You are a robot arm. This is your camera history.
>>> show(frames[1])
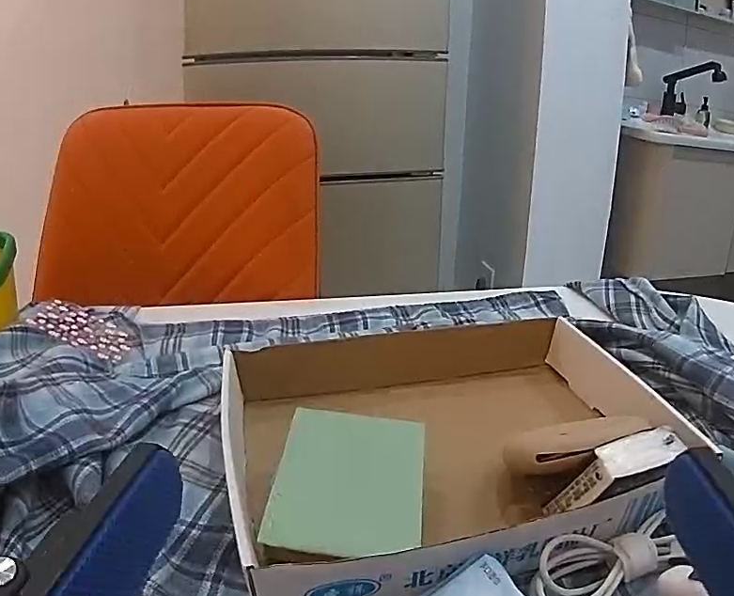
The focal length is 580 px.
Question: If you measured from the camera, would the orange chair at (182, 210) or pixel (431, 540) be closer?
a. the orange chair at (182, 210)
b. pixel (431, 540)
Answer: b

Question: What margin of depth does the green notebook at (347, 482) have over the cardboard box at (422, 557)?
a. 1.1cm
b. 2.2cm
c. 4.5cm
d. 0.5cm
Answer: c

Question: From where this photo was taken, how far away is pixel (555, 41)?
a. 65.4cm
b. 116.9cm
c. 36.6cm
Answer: b

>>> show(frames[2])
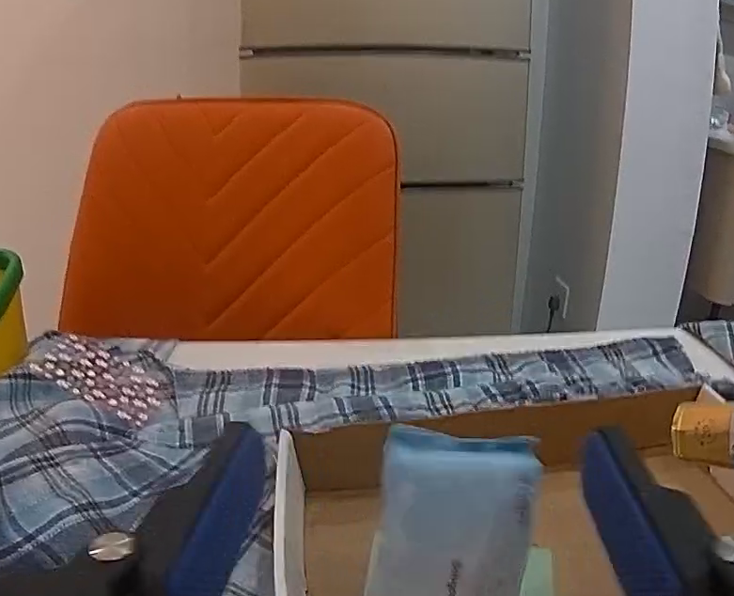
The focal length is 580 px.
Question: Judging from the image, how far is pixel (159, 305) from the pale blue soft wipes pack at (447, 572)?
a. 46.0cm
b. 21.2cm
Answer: a

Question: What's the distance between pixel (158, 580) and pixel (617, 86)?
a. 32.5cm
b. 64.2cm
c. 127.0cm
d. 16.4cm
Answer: c

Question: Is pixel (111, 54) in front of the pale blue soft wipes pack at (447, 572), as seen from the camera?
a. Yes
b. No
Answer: b

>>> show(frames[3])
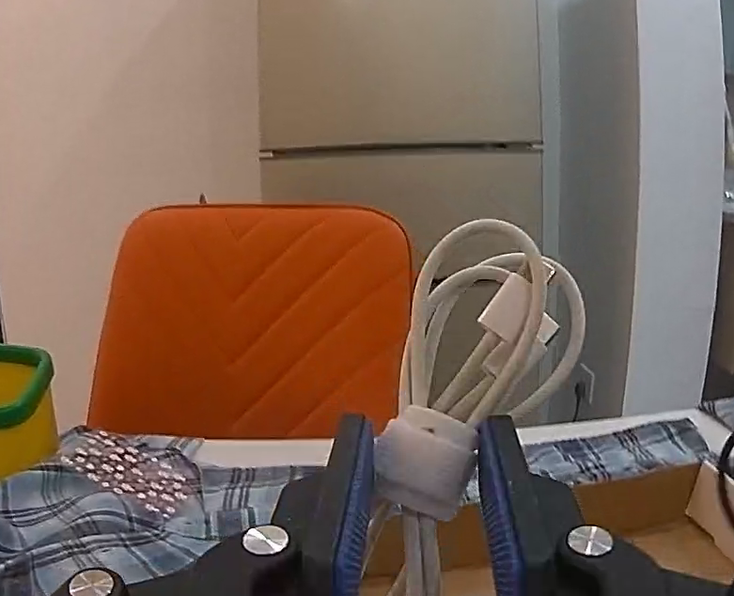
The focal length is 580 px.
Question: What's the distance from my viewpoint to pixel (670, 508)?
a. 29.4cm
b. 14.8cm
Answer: a

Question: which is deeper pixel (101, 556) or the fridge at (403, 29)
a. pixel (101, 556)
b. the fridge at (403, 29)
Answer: b

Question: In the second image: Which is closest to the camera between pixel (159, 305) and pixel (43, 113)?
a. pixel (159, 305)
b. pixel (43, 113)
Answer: a

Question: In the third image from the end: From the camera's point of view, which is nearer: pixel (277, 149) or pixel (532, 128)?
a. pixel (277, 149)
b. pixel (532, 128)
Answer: a

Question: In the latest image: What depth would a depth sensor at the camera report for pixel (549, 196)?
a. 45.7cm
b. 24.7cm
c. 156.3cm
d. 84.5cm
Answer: c

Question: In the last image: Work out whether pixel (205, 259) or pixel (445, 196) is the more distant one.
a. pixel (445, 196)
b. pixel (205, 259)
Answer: a

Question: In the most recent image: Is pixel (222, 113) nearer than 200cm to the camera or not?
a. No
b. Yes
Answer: b

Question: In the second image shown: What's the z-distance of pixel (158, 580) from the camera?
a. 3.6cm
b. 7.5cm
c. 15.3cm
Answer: b

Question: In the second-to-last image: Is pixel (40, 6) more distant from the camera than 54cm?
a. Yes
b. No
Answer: a

